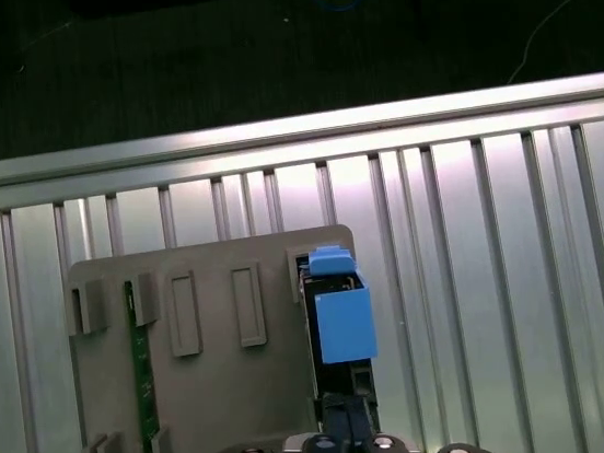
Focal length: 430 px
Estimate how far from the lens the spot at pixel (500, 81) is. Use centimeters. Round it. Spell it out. one hundred fifteen centimetres
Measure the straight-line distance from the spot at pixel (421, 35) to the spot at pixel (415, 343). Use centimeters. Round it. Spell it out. one hundred six centimetres
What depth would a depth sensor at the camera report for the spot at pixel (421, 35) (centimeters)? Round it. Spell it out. one hundred fifteen centimetres
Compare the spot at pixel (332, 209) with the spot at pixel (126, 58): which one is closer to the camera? the spot at pixel (332, 209)
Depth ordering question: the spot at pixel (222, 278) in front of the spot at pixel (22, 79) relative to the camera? yes
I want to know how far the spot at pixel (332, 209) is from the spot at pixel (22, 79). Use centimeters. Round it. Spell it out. one hundred eighteen centimetres
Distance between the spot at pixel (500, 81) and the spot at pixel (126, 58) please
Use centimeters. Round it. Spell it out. one hundred centimetres
